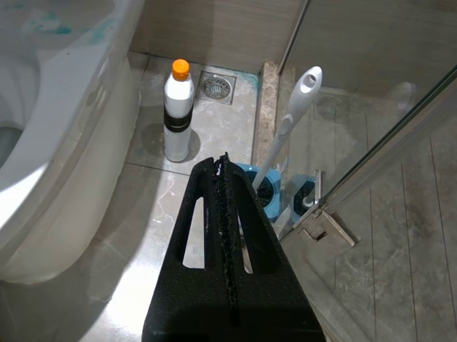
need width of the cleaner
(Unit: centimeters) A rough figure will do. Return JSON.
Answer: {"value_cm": 6}
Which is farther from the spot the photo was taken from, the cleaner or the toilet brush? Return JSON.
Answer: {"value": "cleaner"}
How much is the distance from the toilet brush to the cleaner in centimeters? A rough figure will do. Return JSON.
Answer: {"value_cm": 28}
